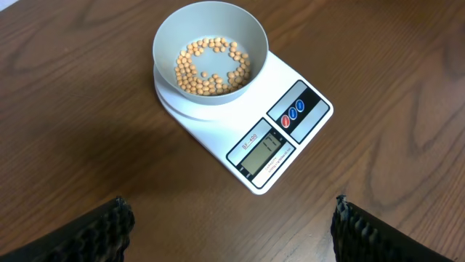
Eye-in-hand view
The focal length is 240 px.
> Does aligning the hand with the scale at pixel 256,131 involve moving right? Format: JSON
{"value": true}
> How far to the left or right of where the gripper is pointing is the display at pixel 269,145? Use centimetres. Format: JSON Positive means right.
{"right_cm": 4.1}
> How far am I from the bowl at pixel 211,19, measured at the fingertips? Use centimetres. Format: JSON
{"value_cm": 24.8}
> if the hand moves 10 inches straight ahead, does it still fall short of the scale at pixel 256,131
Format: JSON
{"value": false}
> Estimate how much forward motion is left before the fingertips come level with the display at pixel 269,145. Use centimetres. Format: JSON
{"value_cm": 17.4}
